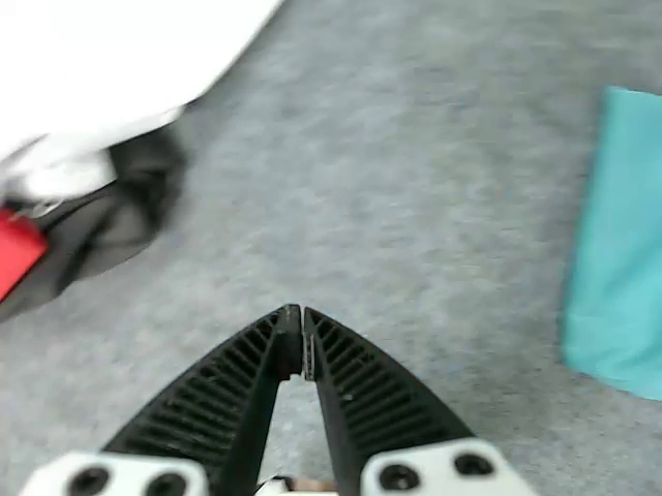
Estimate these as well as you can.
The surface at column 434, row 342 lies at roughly twenty-six centimetres from the camera.
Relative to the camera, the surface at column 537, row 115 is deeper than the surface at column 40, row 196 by four centimetres.
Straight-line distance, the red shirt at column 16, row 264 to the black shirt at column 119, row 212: four centimetres.
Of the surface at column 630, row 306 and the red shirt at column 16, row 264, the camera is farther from the surface at column 630, row 306.
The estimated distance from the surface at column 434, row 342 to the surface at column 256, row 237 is eleven centimetres.
